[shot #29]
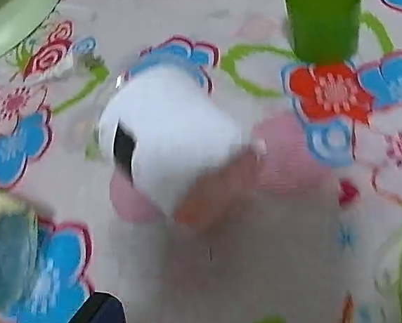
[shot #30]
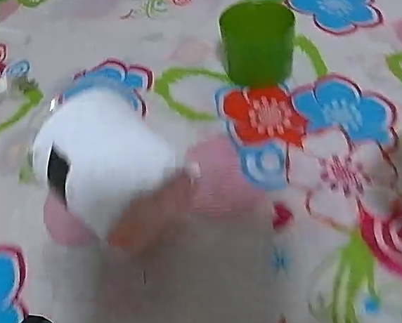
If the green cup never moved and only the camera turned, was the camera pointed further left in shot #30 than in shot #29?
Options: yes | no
no
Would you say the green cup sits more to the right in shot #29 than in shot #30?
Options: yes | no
yes
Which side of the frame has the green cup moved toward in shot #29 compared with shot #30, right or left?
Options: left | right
right
